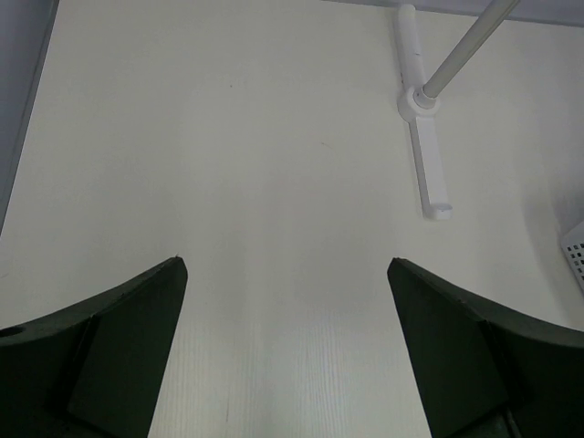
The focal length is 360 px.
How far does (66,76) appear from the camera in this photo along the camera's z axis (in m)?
0.498

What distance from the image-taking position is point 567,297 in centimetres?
48.7

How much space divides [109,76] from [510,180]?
611 millimetres

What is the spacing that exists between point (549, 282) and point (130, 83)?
0.656 meters

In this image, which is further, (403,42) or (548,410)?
(403,42)

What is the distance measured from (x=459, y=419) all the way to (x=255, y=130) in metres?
0.464

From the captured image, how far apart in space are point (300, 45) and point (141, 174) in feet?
1.046

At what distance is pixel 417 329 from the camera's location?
0.122m

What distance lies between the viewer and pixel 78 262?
427 millimetres

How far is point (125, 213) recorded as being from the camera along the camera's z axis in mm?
450

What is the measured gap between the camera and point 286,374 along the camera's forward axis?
0.417 meters

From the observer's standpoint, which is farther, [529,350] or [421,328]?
[421,328]

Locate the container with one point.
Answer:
[575, 251]

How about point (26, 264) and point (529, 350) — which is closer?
point (529, 350)

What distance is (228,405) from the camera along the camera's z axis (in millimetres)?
400

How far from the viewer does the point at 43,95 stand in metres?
0.486

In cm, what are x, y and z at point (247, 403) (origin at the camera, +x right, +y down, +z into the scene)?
(-5.2, 20.7, 40.3)

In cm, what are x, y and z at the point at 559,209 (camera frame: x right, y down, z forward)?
(40.0, -1.9, 52.8)
